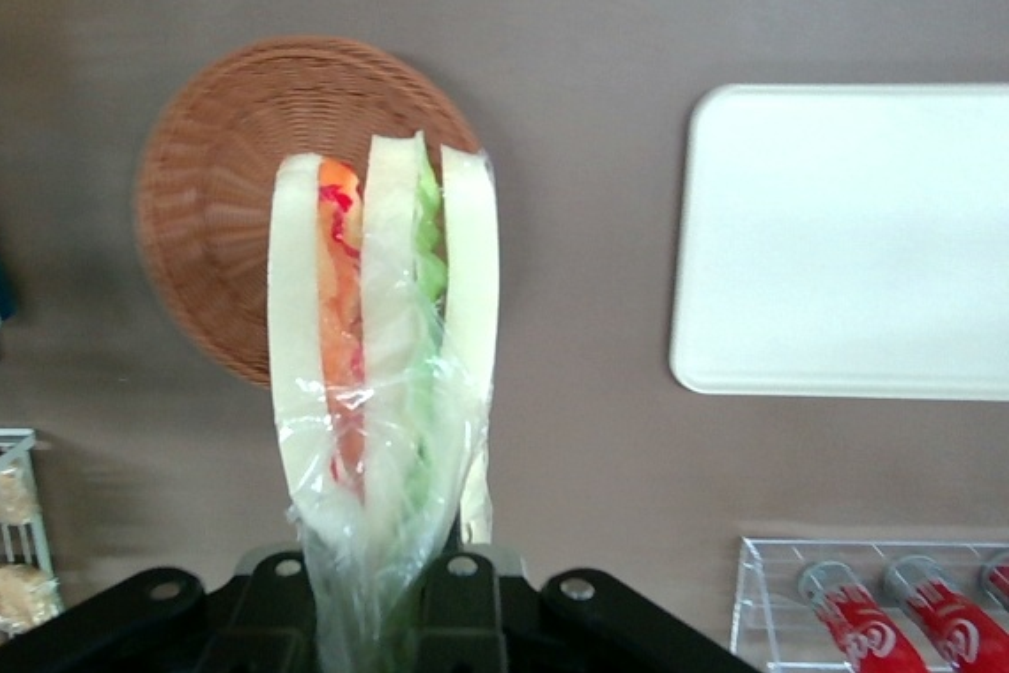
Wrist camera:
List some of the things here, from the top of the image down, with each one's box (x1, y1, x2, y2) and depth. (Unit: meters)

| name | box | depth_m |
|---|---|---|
| brown wicker basket | [136, 37, 478, 386] | 0.595 |
| white tray | [671, 85, 1009, 400] | 0.580 |

